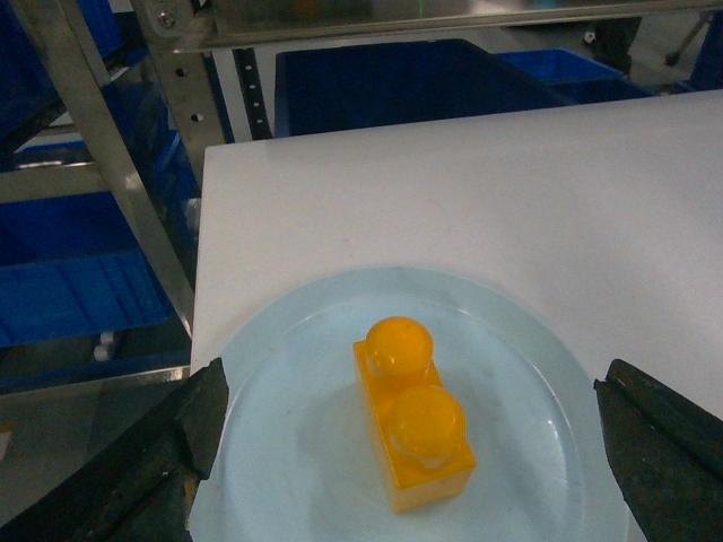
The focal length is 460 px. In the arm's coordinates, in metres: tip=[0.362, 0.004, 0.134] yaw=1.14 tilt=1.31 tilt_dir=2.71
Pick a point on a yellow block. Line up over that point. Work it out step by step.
Yellow block: pixel (415, 418)
Going straight down, the gripper lands at: (400, 504)
Error right in the picture ≈ 0.006 m
Error up in the picture ≈ 0.019 m
Picture right, in the arm's axes = (cos(yaw), sin(yaw)) = (cos(1.14), sin(1.14)) = (0.418, 0.909)
Picture up, in the arm's axes = (-sin(yaw), cos(yaw)) = (-0.909, 0.418)
Move = error right × picture right + error up × picture up = 0.006 × (0.418, 0.909) + 0.019 × (-0.909, 0.418) = (-0.015, 0.013) m
New position = tip + move = (0.362, 0.004) + (-0.015, 0.013) = (0.347, 0.017) m
Distance to move = √((-0.015)² + 0.013²) = 0.01985 m
Lined up before the move (within 0.02 m)? 0.01985 < 0.02, so yes
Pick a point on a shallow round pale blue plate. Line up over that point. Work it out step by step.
Shallow round pale blue plate: pixel (297, 477)
Going straight down, the gripper lands at: (400, 504)
Error right in the picture ≈ -0.041 m
Error up in the picture ≈ 0.023 m
Picture right, in the arm's axes = (cos(yaw), sin(yaw)) = (cos(1.14), sin(1.14)) = (0.418, 0.909)
Picture up, in the arm's axes = (-sin(yaw), cos(yaw)) = (-0.909, 0.418)
Move = error right × picture right + error up × picture up = -0.041 × (0.418, 0.909) + 0.023 × (-0.909, 0.418) = (-0.038, -0.028) m
New position = tip + move = (0.362, 0.004) + (-0.038, -0.028) = (0.324, -0.024) m
Distance to move = √((-0.038)² + (-0.028)²) = 0.047 m
Lined up before the move (within 0.02 m)? 0.047 ≥ 0.02, so no
